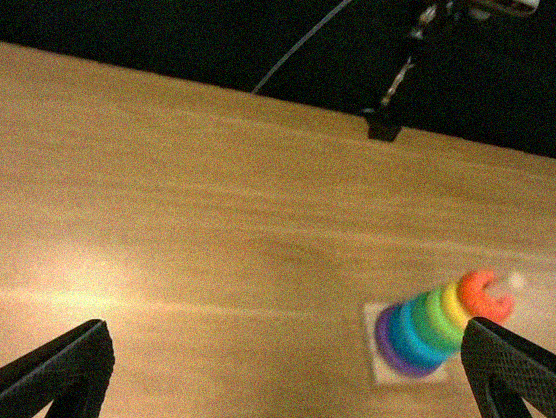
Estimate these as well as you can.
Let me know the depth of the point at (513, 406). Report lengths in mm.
64
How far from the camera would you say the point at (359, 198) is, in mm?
529
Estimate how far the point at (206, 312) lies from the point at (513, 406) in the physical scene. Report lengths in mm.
349
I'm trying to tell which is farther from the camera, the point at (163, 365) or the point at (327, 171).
point at (327, 171)
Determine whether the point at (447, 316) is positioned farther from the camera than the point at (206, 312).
No
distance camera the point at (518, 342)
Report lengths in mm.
69
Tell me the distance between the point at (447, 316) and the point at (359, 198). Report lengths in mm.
243
